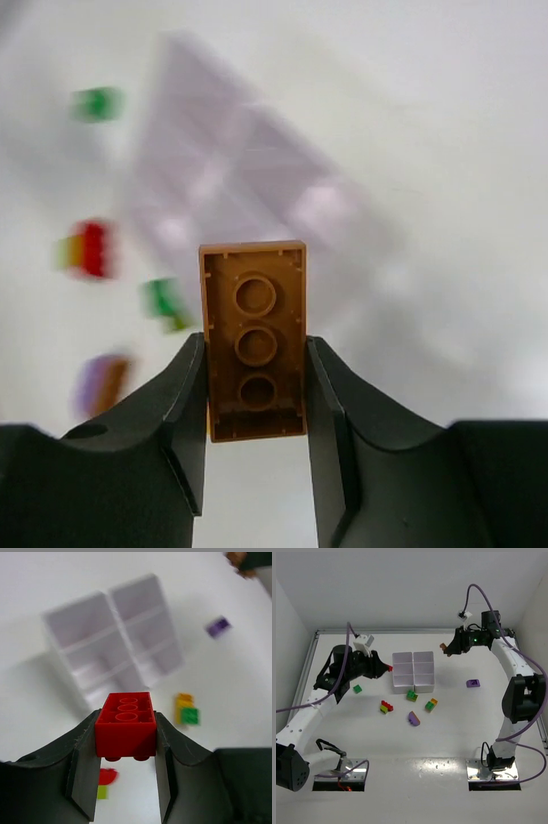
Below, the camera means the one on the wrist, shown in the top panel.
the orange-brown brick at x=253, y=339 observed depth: 13.6 cm.
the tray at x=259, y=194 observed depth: 33.3 cm.
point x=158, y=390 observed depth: 9.2 cm.
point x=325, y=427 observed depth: 7.4 cm.
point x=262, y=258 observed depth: 13.2 cm.
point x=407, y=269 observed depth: 34.2 cm.
